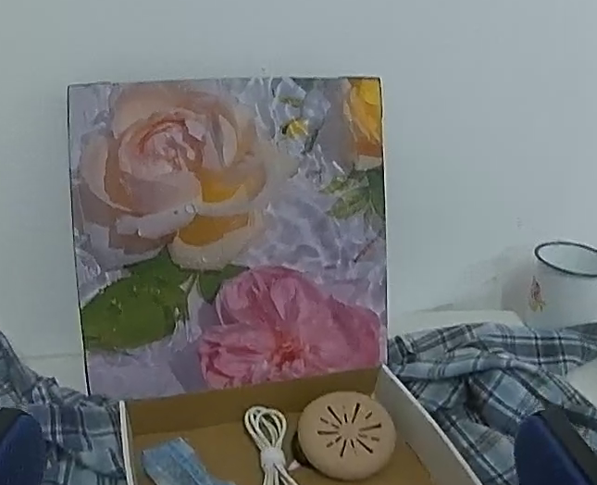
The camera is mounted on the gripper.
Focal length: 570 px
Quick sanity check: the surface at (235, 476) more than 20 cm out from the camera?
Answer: yes
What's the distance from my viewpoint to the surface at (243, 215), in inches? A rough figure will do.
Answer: About 21 in.
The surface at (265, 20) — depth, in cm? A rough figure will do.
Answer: Looks like 54 cm.
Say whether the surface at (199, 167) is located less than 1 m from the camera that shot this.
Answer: yes
